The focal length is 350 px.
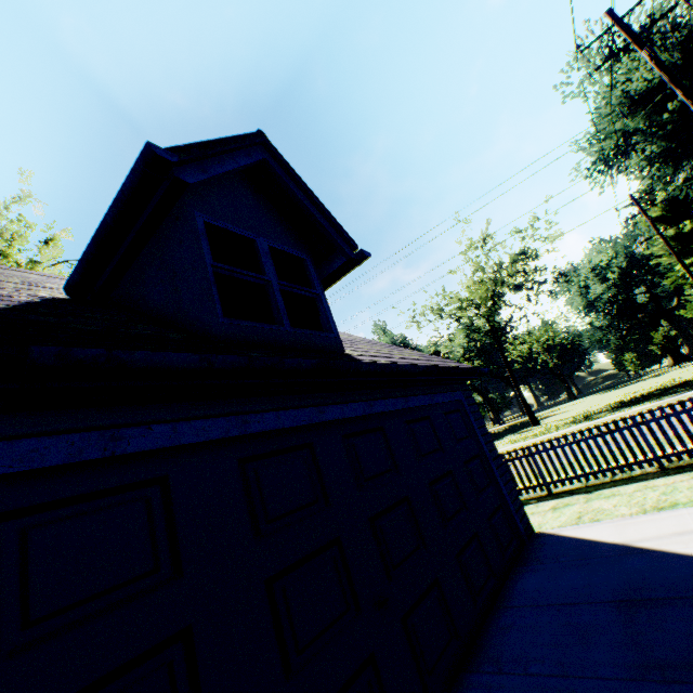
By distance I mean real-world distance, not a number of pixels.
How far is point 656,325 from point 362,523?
288 feet

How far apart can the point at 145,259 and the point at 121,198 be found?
4.28 feet

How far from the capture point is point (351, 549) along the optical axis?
332 cm

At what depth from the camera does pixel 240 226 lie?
4.60 m

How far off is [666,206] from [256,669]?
62347 mm

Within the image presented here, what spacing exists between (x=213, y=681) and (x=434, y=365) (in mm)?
5082

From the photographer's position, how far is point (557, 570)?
5.06 metres

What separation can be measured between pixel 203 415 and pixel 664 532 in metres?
6.58

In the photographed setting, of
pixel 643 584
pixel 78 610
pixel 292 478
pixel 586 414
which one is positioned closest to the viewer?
pixel 78 610

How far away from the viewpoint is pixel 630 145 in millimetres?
31422

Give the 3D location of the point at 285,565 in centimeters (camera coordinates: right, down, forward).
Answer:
(-49, 174, 275)

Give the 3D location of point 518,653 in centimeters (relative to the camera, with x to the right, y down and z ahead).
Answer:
(180, 321, 363)

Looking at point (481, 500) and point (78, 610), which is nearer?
point (78, 610)

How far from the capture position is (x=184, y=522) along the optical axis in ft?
7.73

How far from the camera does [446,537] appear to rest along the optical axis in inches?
181

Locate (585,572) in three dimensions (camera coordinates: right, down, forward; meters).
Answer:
(3.26, 3.08, 4.73)

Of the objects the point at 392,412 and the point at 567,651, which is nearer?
the point at 567,651

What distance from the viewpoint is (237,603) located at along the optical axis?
2373 mm

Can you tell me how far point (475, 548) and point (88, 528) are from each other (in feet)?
16.2

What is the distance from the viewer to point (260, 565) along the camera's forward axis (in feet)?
8.55

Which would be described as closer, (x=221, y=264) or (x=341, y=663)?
(x=341, y=663)

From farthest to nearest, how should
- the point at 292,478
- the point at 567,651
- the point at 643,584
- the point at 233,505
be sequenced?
1. the point at 643,584
2. the point at 567,651
3. the point at 292,478
4. the point at 233,505

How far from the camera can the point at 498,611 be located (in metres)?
4.54
